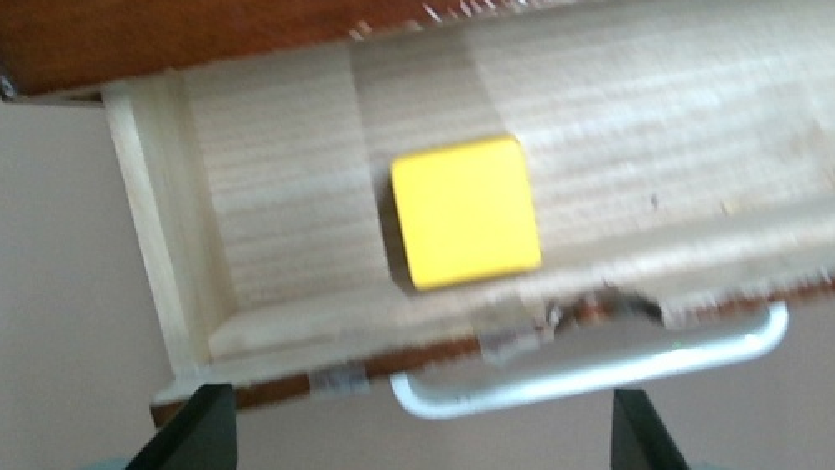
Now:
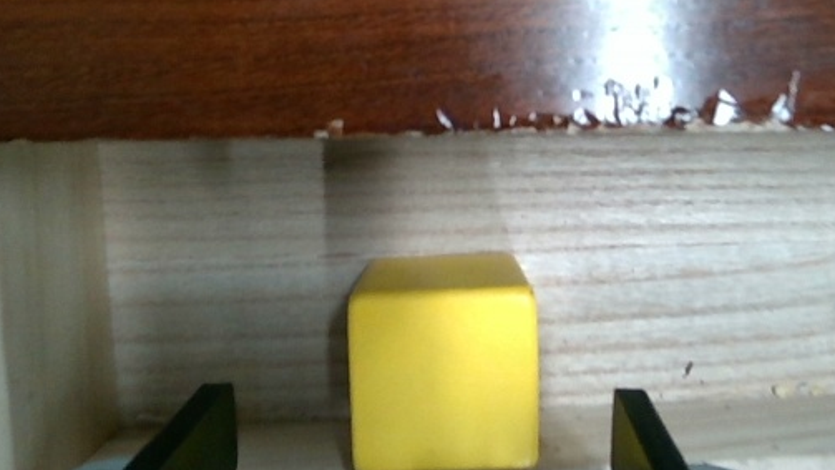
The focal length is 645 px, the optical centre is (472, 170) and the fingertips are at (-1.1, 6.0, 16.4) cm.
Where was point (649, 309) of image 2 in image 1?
[617, 159]
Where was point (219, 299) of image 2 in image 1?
[295, 201]
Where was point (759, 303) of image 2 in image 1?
[701, 142]
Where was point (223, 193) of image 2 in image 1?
[285, 122]
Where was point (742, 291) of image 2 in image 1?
[687, 135]
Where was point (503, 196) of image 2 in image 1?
[493, 91]
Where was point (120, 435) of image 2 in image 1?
[239, 311]
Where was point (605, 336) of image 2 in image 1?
[586, 185]
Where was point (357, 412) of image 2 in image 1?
[409, 243]
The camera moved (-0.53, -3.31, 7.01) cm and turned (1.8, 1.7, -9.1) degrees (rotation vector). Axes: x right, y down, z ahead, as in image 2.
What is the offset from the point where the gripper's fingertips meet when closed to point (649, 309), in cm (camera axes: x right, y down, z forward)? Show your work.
In image 1: (617, 159)
Lens distortion: small
Without the rotation = (617, 159) rotated by (-1.8, -1.7, 9.1) degrees = (595, 201)
Shift in y = 201 - 309 = -108 px
Pixels from centre = 201 - 170 = 31 px
Depth = (focal length · move down - pixels from centre · move ahead) / shift = (645 · (-3.31) - 31 · 7.01) / (-108) = (-2134.95 - 217.31) / (-108) = -2352.26 / (-108) = 21.8 cm
Right of the camera = (x - centre x) · depth / focal length = (649 - 472) · 21.8 / 645 = 6.0 cm
Down from the camera = (y - centre y) · depth / focal length = (309 - 170) · 21.8 / 645 = 4.7 cm
Offset = (right, down, depth) - fingertips = (6.0, 4.7, 21.8) - (-1.1, 6.0, 16.4) = (7.1, -1.3, 5.4) cm
Would the fingertips close on that exact spot? no
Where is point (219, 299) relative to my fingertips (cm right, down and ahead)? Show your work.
In image 1: (295, 201)
Lens distortion: small
Without the rotation = (295, 201) rotated by (-1.8, -1.7, 9.1) degrees = (270, 191)
Shift in y = 191 - 299 = -108 px
Pixels from centre = 191 - 170 = 21 px
Depth = (focal length · move down - pixels from centre · move ahead) / shift = (645 · (-3.31) - 21 · 7.01) / (-108) = (-2134.95 - 147.21) / (-108) = -2282.16 / (-108) = 21.1 cm
Right of the camera = (x - centre x) · depth / focal length = (219 - 472) · 21.1 / 645 = -8.3 cm
Down from the camera = (y - centre y) · depth / focal length = (299 - 170) · 21.1 / 645 = 4.2 cm
Offset = (right, down, depth) - fingertips = (-8.3, 4.2, 21.1) - (-1.1, 6.0, 16.4) = (-7.2, -1.8, 4.7) cm
Would the fingertips close on that exact spot? no
